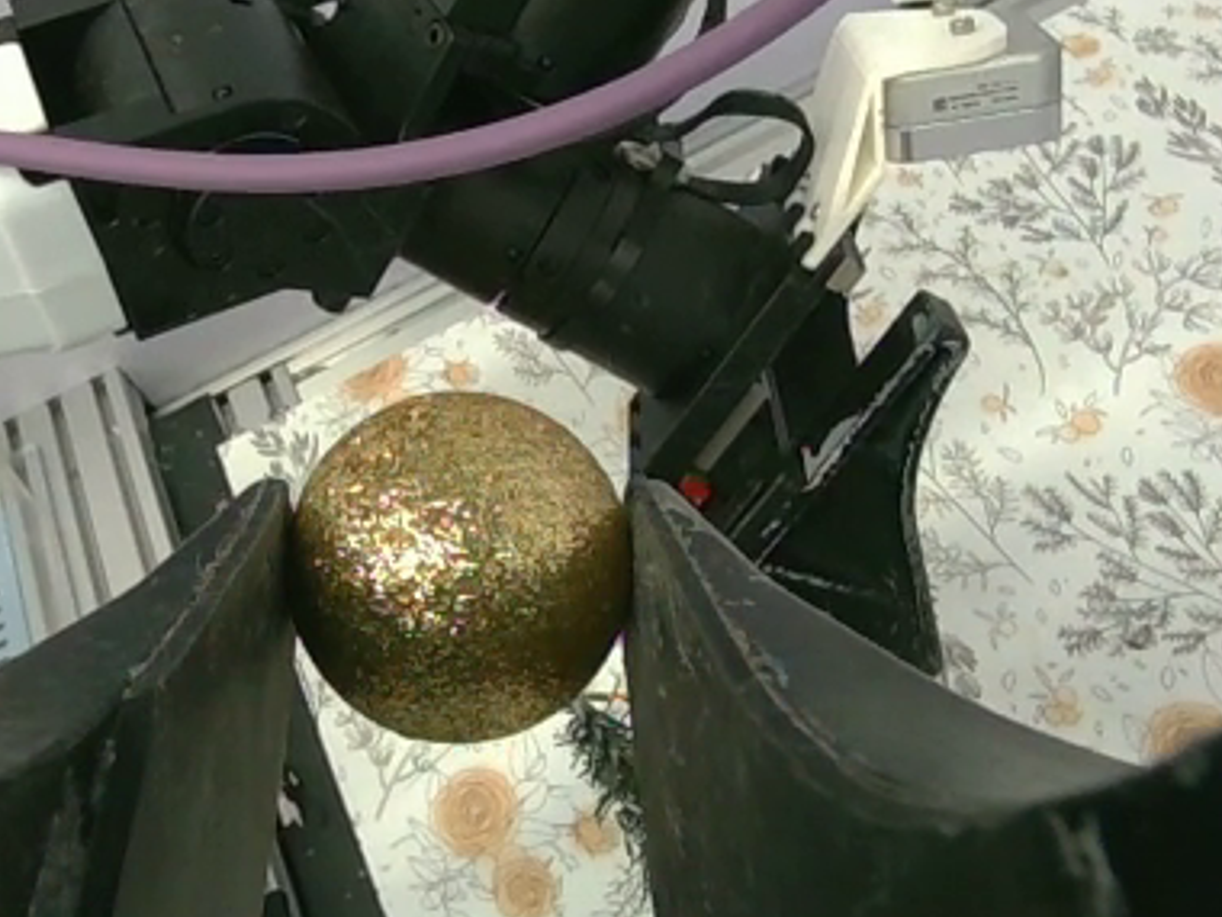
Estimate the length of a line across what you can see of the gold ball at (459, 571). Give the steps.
Actual size ≈ 3.6 cm
Opposite edges: (459, 394), (459, 741)
Size in the image = 741 - 394 = 347 px
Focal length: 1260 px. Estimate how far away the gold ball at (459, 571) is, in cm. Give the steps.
Distance = focal length * actual size / size in the image = 1260 * 3.6 / 347 = 13.1 cm
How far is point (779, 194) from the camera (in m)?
0.346
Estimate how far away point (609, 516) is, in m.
0.131
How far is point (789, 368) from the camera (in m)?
0.326
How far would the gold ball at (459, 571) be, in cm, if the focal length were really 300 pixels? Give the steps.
Distance = focal length * actual size / size in the image = 300 * 3.6 / 347 = 3.1 cm
